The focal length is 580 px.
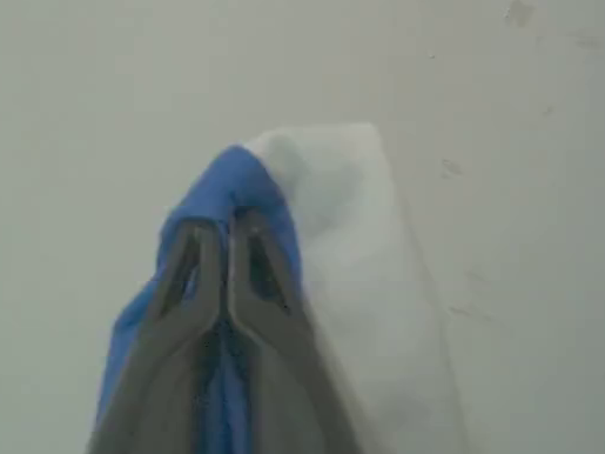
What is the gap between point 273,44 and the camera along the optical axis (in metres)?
0.218

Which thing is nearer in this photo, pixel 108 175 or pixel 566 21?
pixel 108 175

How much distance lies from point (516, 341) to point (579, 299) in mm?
48

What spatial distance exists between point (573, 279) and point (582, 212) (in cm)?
4.3

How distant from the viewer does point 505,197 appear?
37.5 centimetres

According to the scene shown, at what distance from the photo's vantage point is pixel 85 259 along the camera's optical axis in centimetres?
22.1

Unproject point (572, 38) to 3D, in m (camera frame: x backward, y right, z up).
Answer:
(-0.339, 0.156, 0.109)

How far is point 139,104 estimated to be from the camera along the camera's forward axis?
0.210 m

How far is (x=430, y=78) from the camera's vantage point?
256mm

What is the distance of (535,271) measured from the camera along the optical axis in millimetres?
382

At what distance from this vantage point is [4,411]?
14.65 inches

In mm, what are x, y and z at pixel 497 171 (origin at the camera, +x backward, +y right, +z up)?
(-371, 121, 35)

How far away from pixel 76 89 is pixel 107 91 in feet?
0.039

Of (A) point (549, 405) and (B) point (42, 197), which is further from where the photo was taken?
(A) point (549, 405)

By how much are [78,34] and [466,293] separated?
10.97 inches

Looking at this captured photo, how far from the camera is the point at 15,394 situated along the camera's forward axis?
36.4cm
